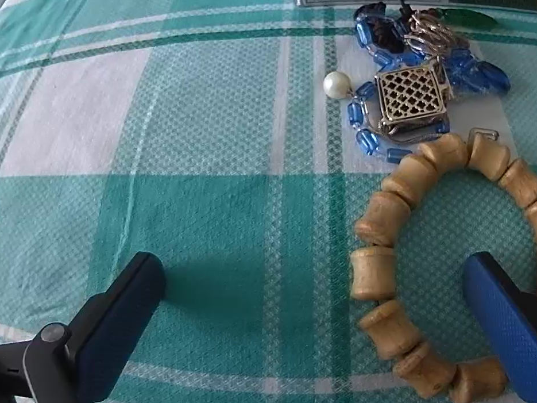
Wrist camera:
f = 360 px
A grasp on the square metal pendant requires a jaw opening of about 25 millimeters.
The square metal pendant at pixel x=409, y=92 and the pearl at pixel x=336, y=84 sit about 30 millimeters from each other.
